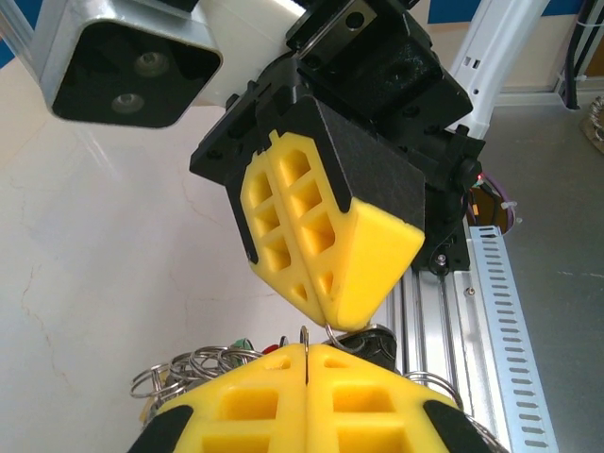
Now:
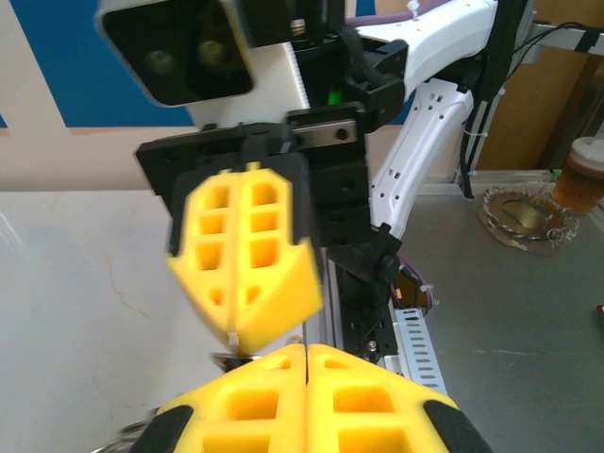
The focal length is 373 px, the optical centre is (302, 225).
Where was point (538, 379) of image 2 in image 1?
out of view
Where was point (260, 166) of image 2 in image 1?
moved
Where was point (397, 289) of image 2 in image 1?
[474, 205]
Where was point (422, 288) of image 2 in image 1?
[503, 205]
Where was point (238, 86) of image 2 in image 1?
moved
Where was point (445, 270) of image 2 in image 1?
[533, 187]
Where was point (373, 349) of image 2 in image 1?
[442, 263]
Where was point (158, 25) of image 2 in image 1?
moved
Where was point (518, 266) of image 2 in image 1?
out of view
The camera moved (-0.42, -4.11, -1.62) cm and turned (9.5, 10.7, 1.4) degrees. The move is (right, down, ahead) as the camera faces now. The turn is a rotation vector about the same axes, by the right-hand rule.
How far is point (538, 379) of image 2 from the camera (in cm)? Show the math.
Match in image 1: out of view, so can't triangulate
Depth: about 46.3 cm
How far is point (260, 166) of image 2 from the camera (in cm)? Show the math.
Match in image 1: it moved, so can't triangulate
Depth: about 14.1 cm
